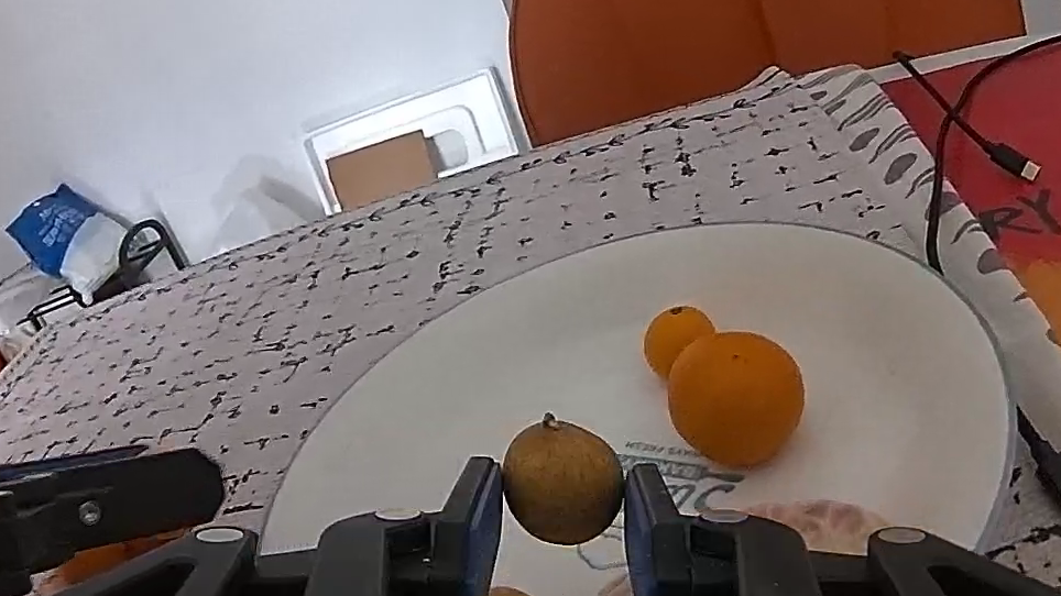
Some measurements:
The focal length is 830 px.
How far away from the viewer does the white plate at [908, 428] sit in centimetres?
20.0cm
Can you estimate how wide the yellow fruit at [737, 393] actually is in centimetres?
3.8cm
